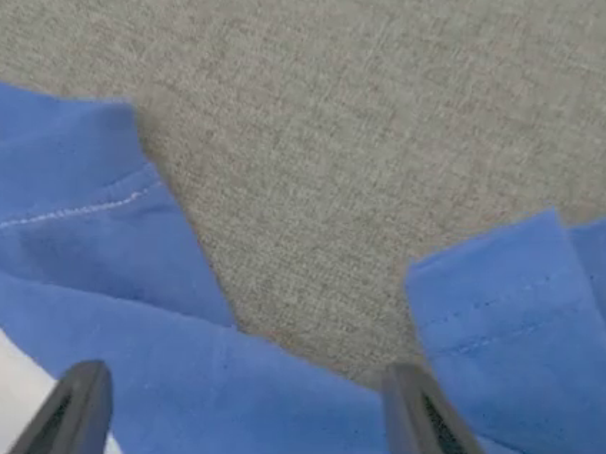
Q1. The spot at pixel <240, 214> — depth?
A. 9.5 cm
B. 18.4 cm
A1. B

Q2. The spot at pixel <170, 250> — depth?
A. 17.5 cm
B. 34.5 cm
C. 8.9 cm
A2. A

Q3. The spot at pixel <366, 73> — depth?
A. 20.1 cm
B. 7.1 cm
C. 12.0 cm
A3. A

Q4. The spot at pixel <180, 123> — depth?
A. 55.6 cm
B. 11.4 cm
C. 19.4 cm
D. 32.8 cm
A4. C

